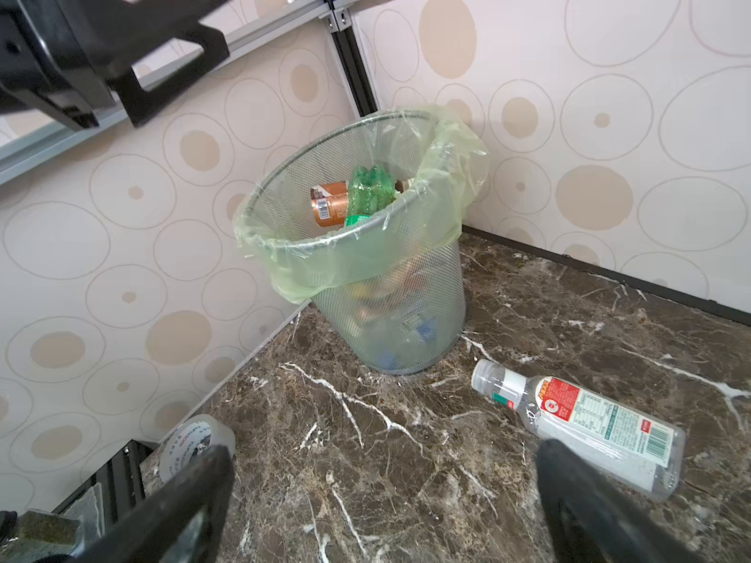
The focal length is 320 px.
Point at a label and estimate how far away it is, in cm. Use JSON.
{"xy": [615, 423], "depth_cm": 31.4}
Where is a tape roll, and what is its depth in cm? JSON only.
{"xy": [202, 432], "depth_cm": 50.8}
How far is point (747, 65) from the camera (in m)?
0.294
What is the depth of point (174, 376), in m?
0.602
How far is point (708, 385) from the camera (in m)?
0.359
